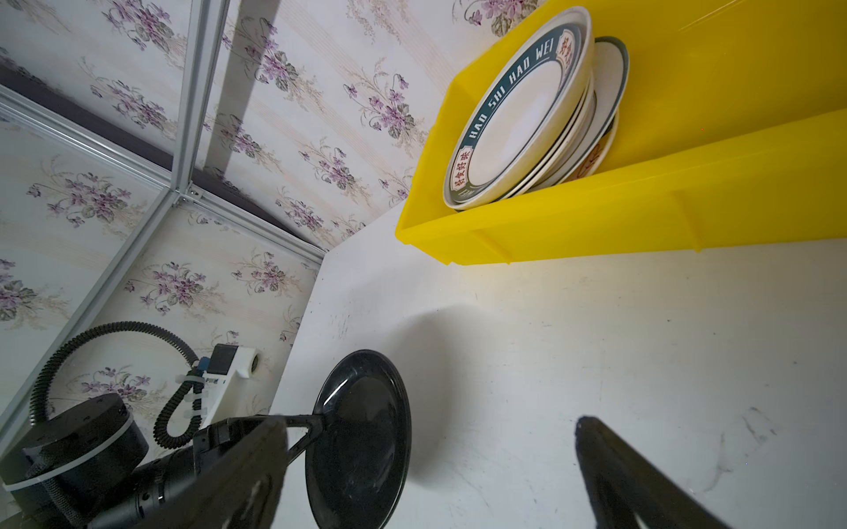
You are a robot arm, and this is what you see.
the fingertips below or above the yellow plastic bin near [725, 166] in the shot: below
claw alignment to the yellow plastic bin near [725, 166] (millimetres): right 131; up 64
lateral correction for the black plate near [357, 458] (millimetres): left 66
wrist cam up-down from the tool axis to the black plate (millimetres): down 197
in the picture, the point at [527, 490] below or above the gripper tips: below
